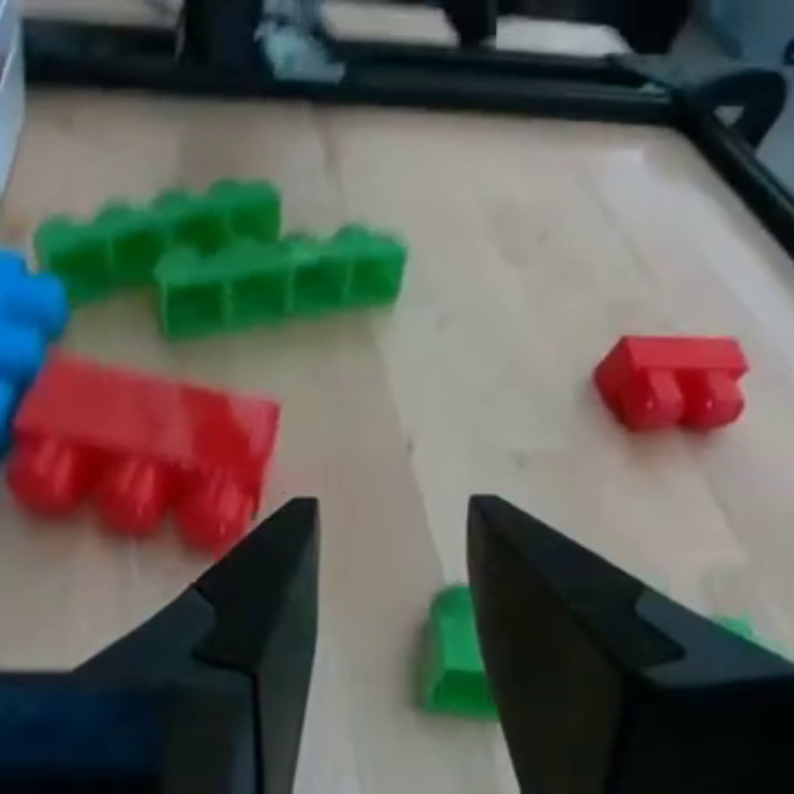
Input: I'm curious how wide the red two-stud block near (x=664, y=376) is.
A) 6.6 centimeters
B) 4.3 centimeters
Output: B
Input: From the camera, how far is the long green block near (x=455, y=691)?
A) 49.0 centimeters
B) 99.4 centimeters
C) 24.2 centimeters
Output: C
